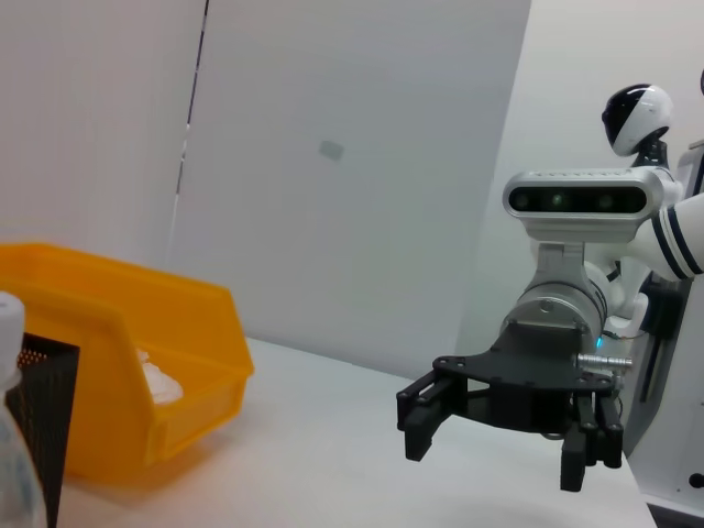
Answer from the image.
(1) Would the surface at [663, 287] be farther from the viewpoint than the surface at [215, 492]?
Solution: Yes.
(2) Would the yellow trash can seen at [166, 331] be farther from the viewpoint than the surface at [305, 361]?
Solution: No.
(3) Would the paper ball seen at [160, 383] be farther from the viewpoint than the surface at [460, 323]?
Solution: No.
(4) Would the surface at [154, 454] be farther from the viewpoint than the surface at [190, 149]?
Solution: No.
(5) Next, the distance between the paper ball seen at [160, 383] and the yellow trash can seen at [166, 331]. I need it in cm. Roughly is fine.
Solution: 6 centimeters.
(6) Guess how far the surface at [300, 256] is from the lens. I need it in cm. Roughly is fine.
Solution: 85 centimeters.
